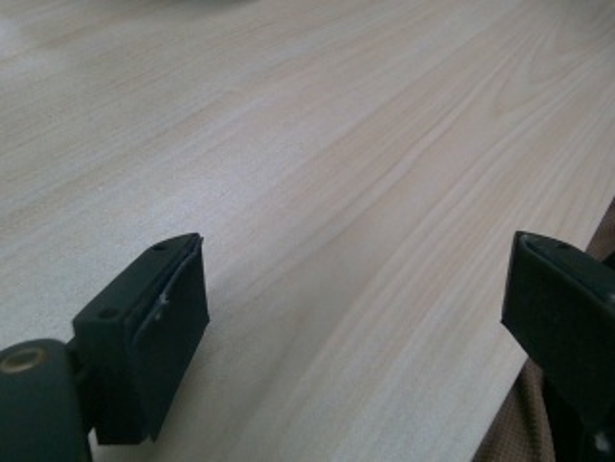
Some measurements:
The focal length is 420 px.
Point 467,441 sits 13 centimeters from the camera.
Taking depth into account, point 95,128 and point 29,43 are 4 centimeters apart.
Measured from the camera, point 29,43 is 14 centimeters away.
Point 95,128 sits 13 centimeters from the camera.
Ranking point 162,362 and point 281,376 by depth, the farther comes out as point 281,376.
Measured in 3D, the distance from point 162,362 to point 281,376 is 6 centimeters.
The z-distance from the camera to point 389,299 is 14 centimeters.
